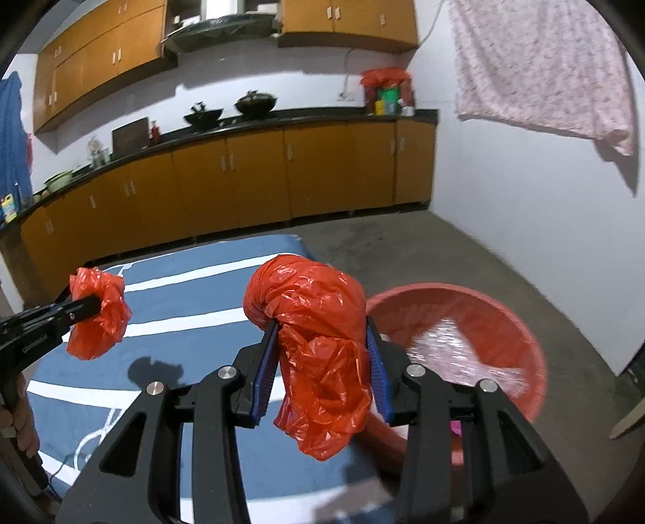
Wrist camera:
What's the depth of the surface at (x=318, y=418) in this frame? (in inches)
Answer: 3.4 inches.
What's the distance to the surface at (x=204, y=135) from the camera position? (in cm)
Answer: 129.5 centimetres.
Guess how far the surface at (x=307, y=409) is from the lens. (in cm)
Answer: 8.9 centimetres.
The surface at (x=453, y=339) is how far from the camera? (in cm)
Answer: 30.7 centimetres.
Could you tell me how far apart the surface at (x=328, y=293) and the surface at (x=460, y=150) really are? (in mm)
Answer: 1803 millimetres.
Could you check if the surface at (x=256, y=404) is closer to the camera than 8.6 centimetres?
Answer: Yes.
